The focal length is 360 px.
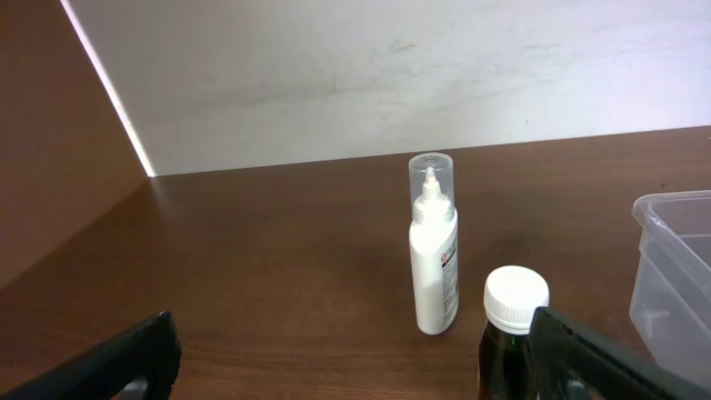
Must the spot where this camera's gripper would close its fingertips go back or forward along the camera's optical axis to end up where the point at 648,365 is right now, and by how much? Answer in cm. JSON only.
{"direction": "back", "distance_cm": 3.1}

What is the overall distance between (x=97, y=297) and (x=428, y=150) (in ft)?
1.71

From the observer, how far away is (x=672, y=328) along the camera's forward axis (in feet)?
0.75

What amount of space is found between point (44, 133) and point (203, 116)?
9.24 inches

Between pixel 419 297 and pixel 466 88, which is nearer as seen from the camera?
pixel 419 297

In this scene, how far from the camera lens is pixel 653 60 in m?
0.51

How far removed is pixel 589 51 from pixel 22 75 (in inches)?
32.42

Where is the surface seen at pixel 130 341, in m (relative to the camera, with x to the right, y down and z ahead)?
(-0.048, 0.030, 0.076)

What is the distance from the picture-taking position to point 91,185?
24.28 inches

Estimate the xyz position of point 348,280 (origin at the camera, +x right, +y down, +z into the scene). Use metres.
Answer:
(-0.008, 0.082, 0.372)

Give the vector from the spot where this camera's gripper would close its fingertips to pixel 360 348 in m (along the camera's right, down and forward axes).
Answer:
(0.005, 0.088, 0.201)

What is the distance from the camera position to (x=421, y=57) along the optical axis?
55.6cm

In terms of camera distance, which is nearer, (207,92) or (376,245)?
(376,245)

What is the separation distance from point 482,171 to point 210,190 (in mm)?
459

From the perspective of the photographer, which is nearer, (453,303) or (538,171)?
(453,303)

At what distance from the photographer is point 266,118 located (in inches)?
25.54

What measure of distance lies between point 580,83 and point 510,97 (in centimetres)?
10.0

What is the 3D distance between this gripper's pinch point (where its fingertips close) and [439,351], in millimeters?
214

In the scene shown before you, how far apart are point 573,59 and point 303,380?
55.7 cm

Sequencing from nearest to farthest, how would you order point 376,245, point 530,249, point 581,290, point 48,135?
point 581,290, point 530,249, point 376,245, point 48,135

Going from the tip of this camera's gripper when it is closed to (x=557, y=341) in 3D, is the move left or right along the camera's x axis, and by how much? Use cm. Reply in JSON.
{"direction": "right", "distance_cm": 4.7}

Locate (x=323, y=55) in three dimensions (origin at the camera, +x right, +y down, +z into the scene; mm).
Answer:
(-51, -233, 577)

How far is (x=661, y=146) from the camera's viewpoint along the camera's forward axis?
1.671 feet

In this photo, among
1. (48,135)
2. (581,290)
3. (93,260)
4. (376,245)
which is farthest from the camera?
(48,135)

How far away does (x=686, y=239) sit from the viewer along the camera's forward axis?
246mm

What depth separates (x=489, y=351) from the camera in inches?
7.46

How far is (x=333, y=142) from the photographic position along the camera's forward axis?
655 mm
